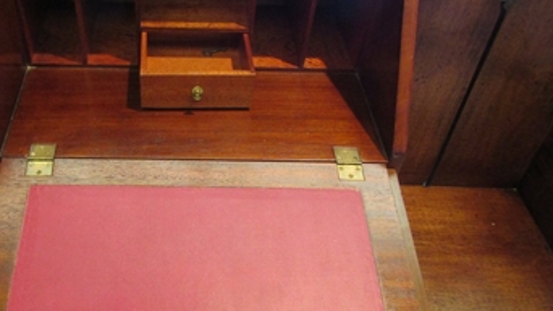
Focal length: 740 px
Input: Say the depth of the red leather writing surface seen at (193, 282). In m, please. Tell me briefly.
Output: Approximately 0.94 m.
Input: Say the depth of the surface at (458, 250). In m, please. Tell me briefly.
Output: Approximately 1.37 m.
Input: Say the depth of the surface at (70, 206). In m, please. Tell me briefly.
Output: Approximately 0.98 m.
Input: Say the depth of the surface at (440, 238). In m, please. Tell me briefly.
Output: Approximately 1.39 m.
